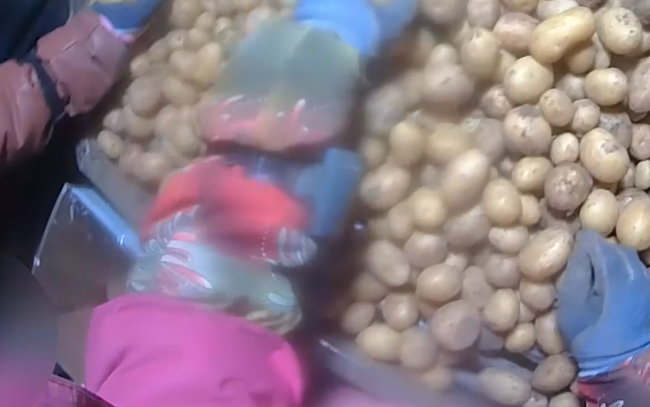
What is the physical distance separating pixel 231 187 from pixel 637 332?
36.2 cm

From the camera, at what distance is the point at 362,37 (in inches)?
14.16

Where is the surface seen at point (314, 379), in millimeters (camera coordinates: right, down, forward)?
(-19, 197, 508)

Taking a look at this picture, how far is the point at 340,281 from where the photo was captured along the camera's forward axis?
49.6 centimetres

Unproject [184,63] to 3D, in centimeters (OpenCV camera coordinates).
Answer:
(-17.7, -16.0, 54.7)

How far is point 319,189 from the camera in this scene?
1.154 ft

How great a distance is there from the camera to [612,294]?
13.42 inches

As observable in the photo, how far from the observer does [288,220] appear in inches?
13.03

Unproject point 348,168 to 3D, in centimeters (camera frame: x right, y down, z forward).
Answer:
(1.8, -2.7, 36.1)

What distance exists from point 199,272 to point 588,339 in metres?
0.318

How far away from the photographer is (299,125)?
1.087 ft

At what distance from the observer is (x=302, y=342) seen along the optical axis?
51.3 cm

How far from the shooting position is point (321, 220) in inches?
14.02

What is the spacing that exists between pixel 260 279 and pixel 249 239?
1.16 inches

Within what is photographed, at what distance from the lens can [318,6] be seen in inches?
14.24

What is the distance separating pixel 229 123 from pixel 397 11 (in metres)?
0.173
